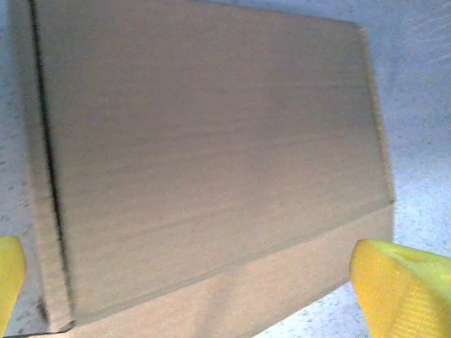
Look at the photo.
distance from fingertips to the paper box at (198, 136): 0.100 m
